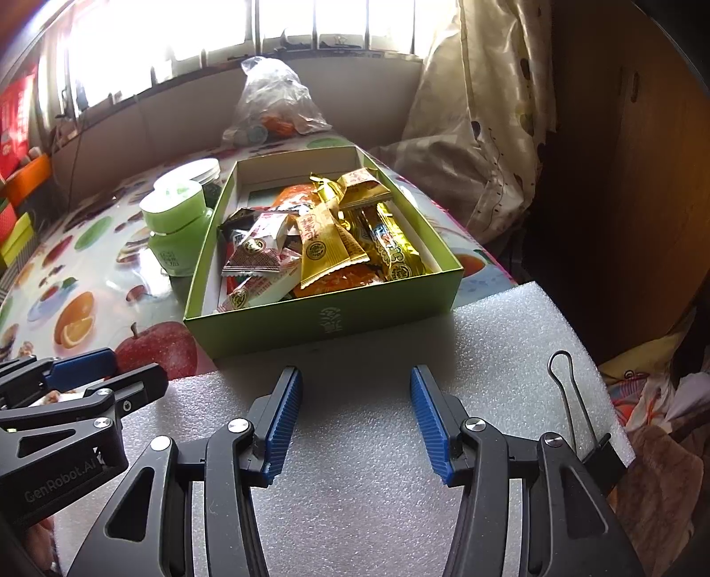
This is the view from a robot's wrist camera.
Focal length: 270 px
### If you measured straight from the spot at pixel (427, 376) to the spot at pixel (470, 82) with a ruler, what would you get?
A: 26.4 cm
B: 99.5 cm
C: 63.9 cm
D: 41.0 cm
C

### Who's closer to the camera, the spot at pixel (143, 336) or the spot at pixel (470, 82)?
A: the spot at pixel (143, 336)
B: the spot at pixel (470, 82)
A

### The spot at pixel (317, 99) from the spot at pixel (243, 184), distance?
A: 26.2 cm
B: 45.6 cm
B

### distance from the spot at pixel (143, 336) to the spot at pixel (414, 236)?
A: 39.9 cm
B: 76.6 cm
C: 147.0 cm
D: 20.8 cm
D

